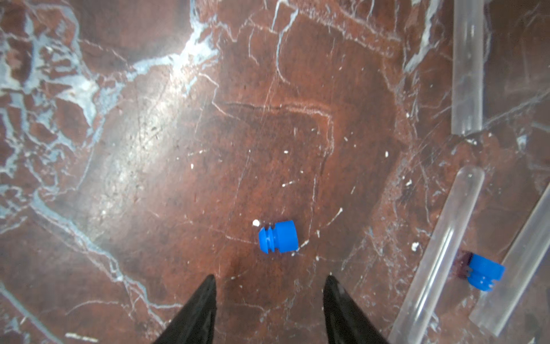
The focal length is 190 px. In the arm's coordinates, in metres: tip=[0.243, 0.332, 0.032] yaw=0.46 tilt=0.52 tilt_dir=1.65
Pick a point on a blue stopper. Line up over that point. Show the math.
Blue stopper: at (279, 238)
Where the gripper would land: (261, 263)
Offset right in the image ≈ 0.009 m
Offset up in the image ≈ 0.017 m
Image right, in the arm's axes = (cos(yaw), sin(yaw)) = (cos(0.46), sin(0.46)) = (0.896, 0.444)
Image up, in the arm's axes = (-sin(yaw), cos(yaw)) = (-0.444, 0.896)
Move = offset right × image right + offset up × image up = 0.009 × (0.896, 0.444) + 0.017 × (-0.444, 0.896) = (0.001, 0.019) m
Goal = tip + move = (0.243, 0.332) + (0.001, 0.019) = (0.244, 0.351) m
Distance to move = √(0.001² + 0.019²) = 0.019 m
Lined up to begin with (within 0.02 m)? 0.019 < 0.02, so yes
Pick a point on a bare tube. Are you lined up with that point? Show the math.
Bare tube: at (428, 281)
Where the gripper would land: (261, 263)
Offset right in the image ≈ 0.114 m
Offset up in the image ≈ -0.016 m
Image right, in the arm's axes = (cos(yaw), sin(yaw)) = (cos(0.46), sin(0.46)) = (0.896, 0.444)
Image up, in the arm's axes = (-sin(yaw), cos(yaw)) = (-0.444, 0.896)
Move = offset right × image right + offset up × image up = 0.114 × (0.896, 0.444) + (-0.016) × (-0.444, 0.896) = (0.109, 0.036) m
Goal = tip + move = (0.243, 0.332) + (0.109, 0.036) = (0.352, 0.368) m
Distance to move = √(0.109² + 0.036²) = 0.115 m
Lined up (within 0.02 m)? 0.115 ≥ 0.02, so no
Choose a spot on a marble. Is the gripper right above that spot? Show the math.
Marble: at (197, 117)
Where the gripper would land: (261, 263)
Offset right in the image ≈ -0.037 m
Offset up in the image ≈ 0.080 m
Image right, in the arm's axes = (cos(yaw), sin(yaw)) = (cos(0.46), sin(0.46)) = (0.896, 0.444)
Image up, in the arm's axes = (-sin(yaw), cos(yaw)) = (-0.444, 0.896)
Move = offset right × image right + offset up × image up = -0.037 × (0.896, 0.444) + 0.080 × (-0.444, 0.896) = (-0.069, 0.055) m
Goal = tip + move = (0.243, 0.332) + (-0.069, 0.055) = (0.174, 0.387) m
Distance to move = √((-0.069)² + 0.055²) = 0.088 m
Lined up (within 0.02 m)? 0.088 ≥ 0.02, so no
